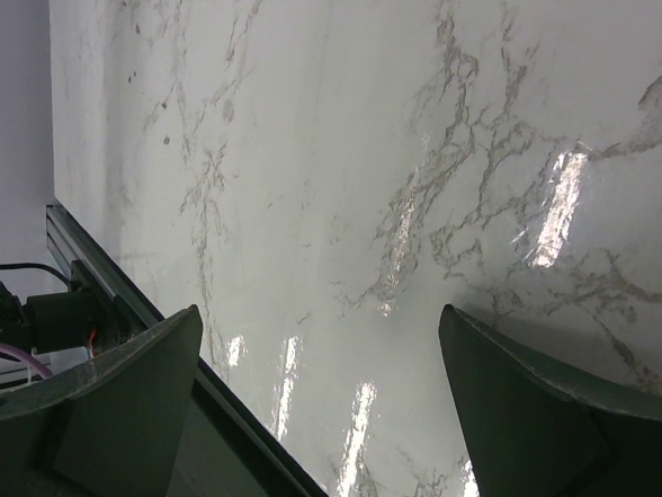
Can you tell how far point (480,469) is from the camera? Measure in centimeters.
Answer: Approximately 11.5 centimeters.
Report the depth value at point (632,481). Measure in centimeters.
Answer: Depth: 5.8 centimeters.
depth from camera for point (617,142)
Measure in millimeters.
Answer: 112 millimeters or so.
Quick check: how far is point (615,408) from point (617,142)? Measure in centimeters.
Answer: roughly 7.5 centimeters
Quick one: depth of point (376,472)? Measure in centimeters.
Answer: It's about 18.6 centimeters away.
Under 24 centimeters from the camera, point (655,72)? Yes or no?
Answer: yes
